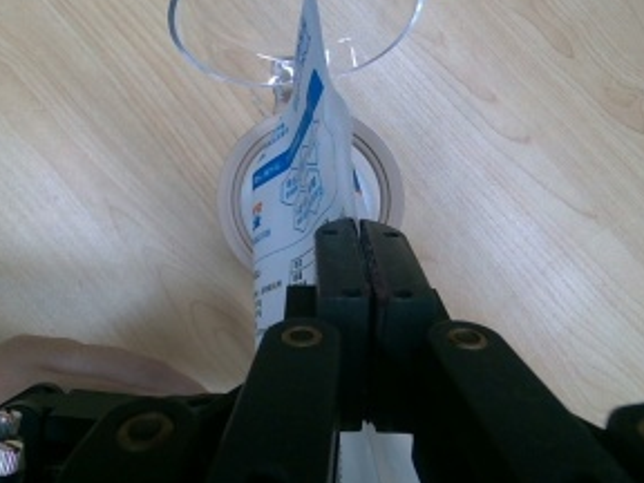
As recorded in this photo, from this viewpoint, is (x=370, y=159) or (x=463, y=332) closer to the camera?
(x=463, y=332)

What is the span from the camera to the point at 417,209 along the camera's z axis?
0.302 metres

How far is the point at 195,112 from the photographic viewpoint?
295 millimetres

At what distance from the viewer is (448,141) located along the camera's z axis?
0.303 metres

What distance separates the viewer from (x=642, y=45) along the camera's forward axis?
12.25 inches

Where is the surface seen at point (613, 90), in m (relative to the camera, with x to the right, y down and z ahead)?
(0.185, -0.096, 0.310)

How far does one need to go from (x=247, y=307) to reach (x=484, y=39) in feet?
0.730

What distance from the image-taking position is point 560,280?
12.07 inches

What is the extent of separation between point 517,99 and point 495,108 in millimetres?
16

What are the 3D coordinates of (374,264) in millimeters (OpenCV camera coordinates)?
(10, 5, 95)

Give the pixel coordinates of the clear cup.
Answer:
(289, 43)

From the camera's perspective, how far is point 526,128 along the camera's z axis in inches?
12.06

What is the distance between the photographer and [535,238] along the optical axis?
1.004ft

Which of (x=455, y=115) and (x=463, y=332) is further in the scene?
(x=455, y=115)

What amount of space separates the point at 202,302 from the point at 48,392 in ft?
0.493

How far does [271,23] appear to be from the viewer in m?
0.298

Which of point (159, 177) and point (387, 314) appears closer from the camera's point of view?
point (387, 314)

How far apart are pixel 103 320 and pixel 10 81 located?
155 millimetres

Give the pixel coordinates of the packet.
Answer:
[298,164]
